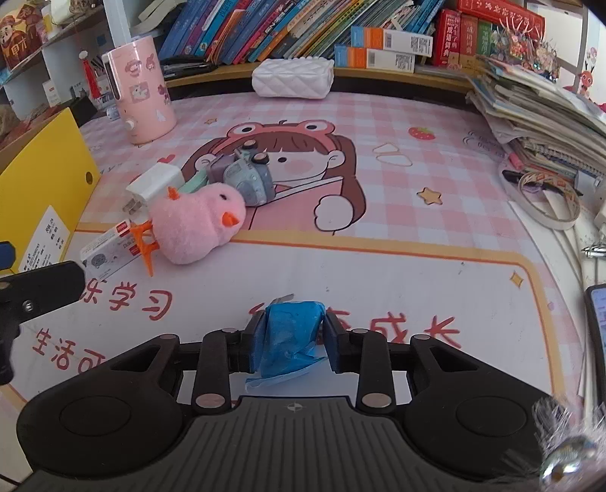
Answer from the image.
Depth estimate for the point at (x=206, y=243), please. about 19.6 centimetres
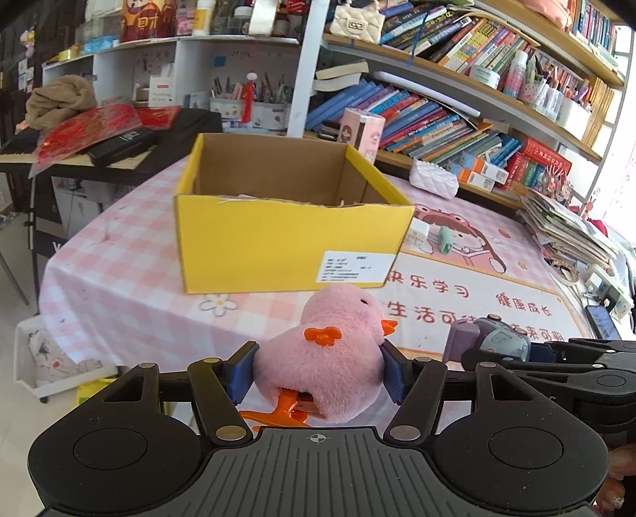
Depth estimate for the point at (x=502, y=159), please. about 72.7 centimetres
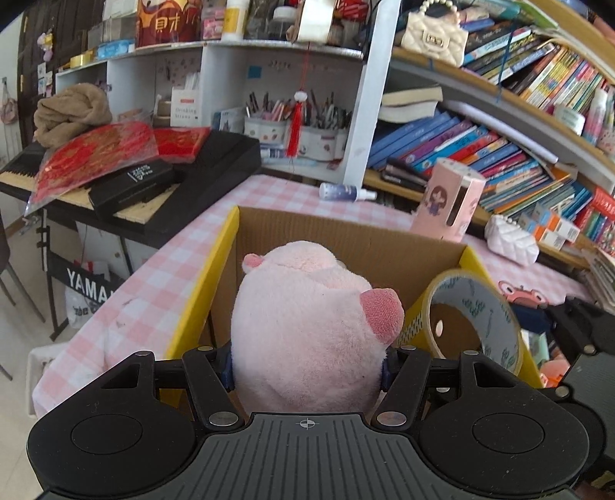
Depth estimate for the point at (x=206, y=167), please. about 49.6 centimetres
